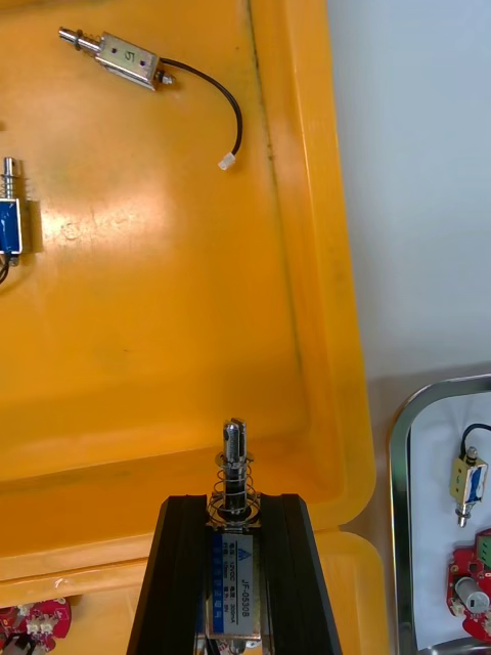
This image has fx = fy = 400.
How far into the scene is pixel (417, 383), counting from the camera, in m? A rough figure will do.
~0.26 m
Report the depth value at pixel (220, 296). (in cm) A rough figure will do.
~25 cm
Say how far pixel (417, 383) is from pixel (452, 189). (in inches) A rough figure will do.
~5 in
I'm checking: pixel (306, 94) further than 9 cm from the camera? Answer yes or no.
Yes
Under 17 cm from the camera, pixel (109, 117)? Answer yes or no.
No
